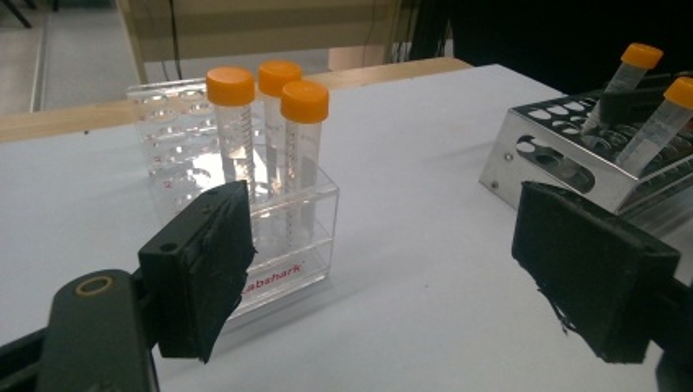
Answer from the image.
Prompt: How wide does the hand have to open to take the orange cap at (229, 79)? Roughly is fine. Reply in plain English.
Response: Something like 20 mm.

